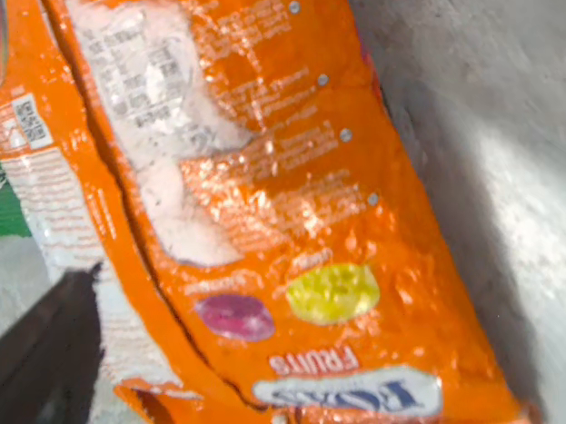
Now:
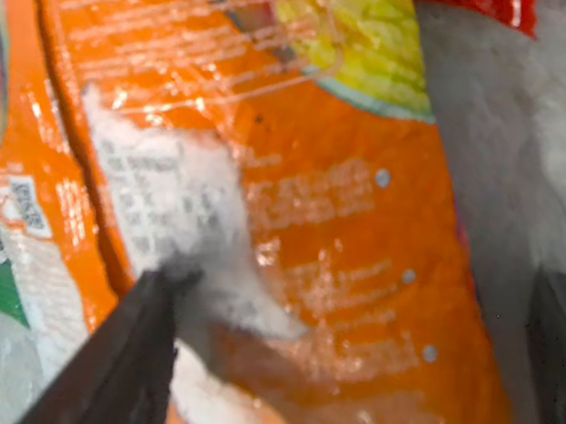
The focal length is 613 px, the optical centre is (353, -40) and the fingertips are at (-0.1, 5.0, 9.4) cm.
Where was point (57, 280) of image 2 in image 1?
[61, 178]
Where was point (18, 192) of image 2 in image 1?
[22, 113]
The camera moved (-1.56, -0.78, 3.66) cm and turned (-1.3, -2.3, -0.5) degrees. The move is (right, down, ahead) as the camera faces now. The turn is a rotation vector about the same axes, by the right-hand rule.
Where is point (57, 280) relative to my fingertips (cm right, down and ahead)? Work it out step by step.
Match in image 1: (61, 178)
Lens distortion: small
Without the rotation = (61, 178) rotated by (1.3, 2.3, 0.5) degrees = (91, 156)
Shift in y = 156 − 280 = -124 px
Pixels from centre = 156 − (-40) = 196 px
Depth = (focal length × move down − pixels from centre × move ahead) ÷ shift = (613 × (-0.78) − 196 × 3.66) ÷ (-124) = (-478.14 − 717.36) ÷ (-124) = -1195.5 ÷ (-124) = 9.6 cm
Right of the camera ≈ -4.7 cm
Down from the camera ≈ 4.7 cm
Offset = (right, down, depth) − fingertips = (-4.7, 4.7, 9.6) − (-0.1, 5.0, 9.4) = (-4.6, -0.3, 0.2) cm
Would the fingertips close on that exact spot? maybe
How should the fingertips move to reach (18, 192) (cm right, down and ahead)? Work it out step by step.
Match in image 1: (22, 113)
Lens distortion: small
Without the rotation = (22, 113) rotated by (1.3, 2.3, 0.5) degrees = (54, 93)
Shift in y = 93 − 192 = -99 px
Pixels from centre = 93 − (-40) = 133 px
Depth = (focal length × move down − pixels from centre × move ahead) ÷ shift = (613 × (-0.78) − 133 × 3.66) ÷ (-99) = (-478.14 − 486.78) ÷ (-99) = -964.92 ÷ (-99) = 9.7 cm
Right of the camera ≈ -5.3 cm
Down from the camera ≈ 3.5 cm
Offset = (right, down, depth) − fingertips = (-5.3, 3.5, 9.7) − (-0.1, 5.0, 9.4) = (-5.2, -1.5, 0.3) cm
Would the fingertips close on that exact spot? no
